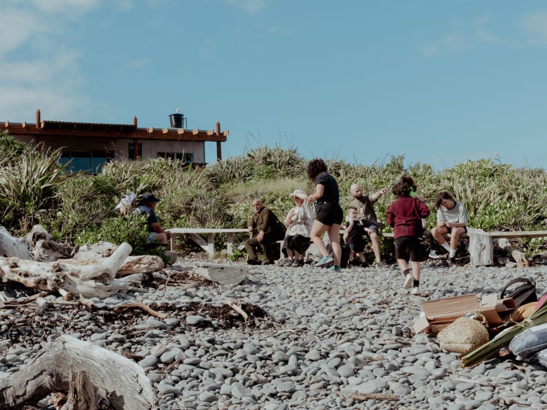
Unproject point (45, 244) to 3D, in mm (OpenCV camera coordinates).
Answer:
(-2972, 519, 7819)

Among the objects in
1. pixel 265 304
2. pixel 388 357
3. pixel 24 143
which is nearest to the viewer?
pixel 388 357

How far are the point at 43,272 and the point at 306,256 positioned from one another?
5254 millimetres

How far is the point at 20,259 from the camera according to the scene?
625 cm

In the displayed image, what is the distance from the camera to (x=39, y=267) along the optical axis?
19.6 ft

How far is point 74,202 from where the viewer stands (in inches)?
395

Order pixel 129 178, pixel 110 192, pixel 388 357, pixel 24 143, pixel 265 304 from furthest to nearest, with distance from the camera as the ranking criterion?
1. pixel 24 143
2. pixel 129 178
3. pixel 110 192
4. pixel 265 304
5. pixel 388 357

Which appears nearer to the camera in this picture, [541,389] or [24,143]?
[541,389]

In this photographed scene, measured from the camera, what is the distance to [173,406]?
11.8 feet

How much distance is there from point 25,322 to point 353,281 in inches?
162

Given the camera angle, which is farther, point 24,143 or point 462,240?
point 24,143

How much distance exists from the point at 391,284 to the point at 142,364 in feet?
13.1

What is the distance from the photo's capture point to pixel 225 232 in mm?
12112

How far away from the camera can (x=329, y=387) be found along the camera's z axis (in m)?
3.96

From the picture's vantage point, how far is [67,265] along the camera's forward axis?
19.8 feet

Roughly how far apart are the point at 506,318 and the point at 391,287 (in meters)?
2.35

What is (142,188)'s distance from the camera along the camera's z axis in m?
14.5

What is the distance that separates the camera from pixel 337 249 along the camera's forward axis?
8629 mm

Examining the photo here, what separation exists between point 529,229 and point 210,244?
621cm

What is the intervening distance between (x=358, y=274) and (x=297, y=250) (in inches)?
78.5

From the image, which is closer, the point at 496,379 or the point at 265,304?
the point at 496,379

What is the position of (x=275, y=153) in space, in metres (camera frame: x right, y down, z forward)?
(0.07, -1.81, 20.82)

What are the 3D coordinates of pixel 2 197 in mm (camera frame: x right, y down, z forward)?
(-4842, -139, 10704)
